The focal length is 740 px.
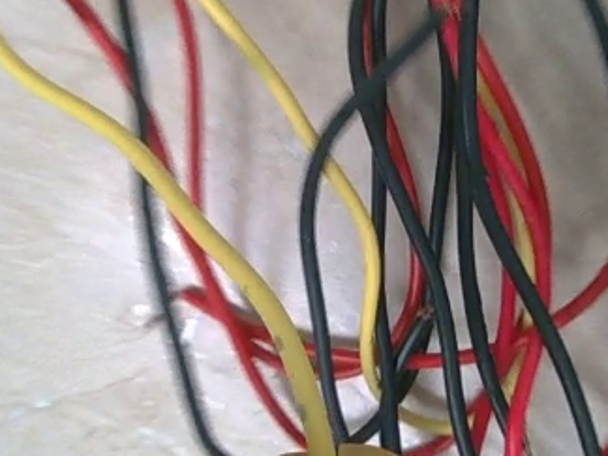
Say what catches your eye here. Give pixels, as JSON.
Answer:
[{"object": "yellow cable", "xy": [109, 126]}]

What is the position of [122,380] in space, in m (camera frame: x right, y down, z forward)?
(-0.047, 0.039, 0.193)

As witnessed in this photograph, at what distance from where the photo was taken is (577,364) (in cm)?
15.9

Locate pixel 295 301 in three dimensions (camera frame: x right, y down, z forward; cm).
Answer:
(-0.2, 1.7, 17.5)

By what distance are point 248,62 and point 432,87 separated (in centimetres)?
4.2

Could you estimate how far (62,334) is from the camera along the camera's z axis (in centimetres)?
19.6

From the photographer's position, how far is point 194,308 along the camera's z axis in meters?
0.184

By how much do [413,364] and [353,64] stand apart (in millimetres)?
67

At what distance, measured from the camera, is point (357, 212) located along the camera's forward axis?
0.516 feet

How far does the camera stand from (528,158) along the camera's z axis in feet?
0.483

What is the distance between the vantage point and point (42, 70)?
7.26 inches

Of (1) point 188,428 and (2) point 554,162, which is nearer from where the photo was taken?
(2) point 554,162

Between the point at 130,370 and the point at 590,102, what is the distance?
128 mm

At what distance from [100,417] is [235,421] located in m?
0.038

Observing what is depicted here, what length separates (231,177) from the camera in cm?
17.5

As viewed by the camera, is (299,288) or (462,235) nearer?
(462,235)

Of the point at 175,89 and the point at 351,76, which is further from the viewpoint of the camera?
the point at 175,89

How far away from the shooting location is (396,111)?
0.528 feet
